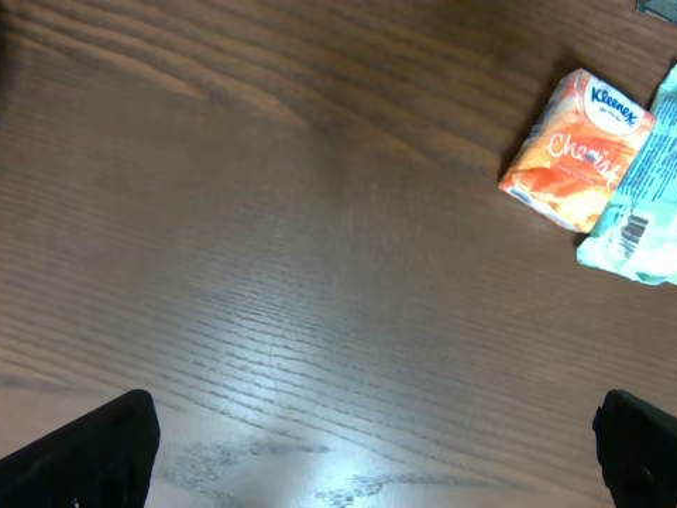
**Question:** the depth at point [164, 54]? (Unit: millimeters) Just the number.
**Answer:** 258

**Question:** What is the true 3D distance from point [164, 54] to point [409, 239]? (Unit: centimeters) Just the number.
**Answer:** 17.1

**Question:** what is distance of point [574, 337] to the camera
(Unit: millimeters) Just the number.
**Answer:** 274

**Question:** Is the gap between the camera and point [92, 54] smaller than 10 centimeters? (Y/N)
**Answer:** N

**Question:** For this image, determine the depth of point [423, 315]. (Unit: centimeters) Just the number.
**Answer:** 27.2

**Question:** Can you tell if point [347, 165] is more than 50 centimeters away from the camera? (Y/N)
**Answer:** N

